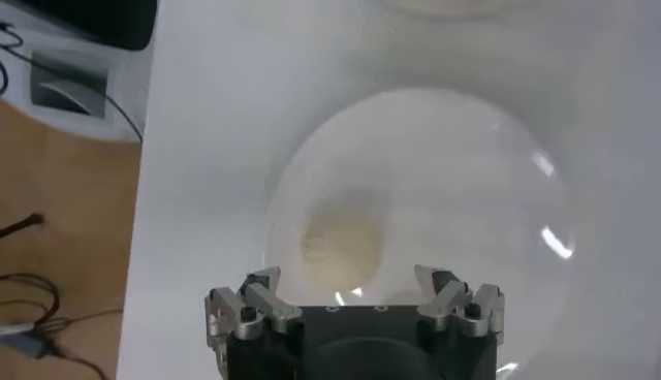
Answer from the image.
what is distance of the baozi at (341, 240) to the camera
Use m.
roughly 0.333 metres
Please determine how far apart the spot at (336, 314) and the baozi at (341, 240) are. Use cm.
roughly 17.7 centimetres
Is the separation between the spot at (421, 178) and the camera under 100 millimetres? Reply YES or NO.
NO
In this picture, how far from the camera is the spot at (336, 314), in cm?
roughly 15.7 centimetres
